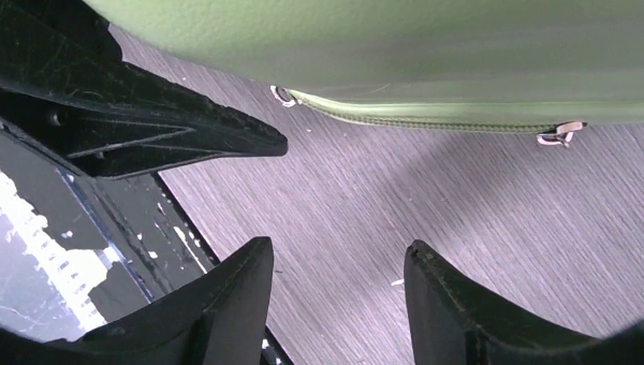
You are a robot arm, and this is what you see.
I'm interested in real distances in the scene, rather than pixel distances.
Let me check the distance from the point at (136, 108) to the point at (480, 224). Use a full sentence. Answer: The direct distance between the point at (136, 108) and the point at (480, 224) works out to 203 millimetres.
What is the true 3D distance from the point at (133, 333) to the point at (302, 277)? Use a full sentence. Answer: The real-world distance between the point at (133, 333) and the point at (302, 277) is approximately 242 millimetres.
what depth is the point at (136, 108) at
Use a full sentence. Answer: Seen from the camera, the point at (136, 108) lies at a depth of 149 millimetres.
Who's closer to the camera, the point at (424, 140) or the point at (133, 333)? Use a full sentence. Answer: For the point at (424, 140) versus the point at (133, 333), closer to the camera is the point at (133, 333).
